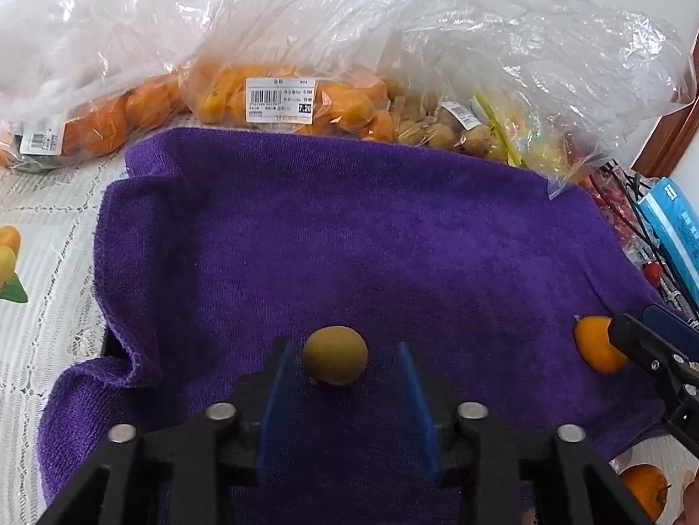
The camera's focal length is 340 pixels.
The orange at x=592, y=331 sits 17cm from the camera.
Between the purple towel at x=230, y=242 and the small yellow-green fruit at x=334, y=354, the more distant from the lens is the purple towel.
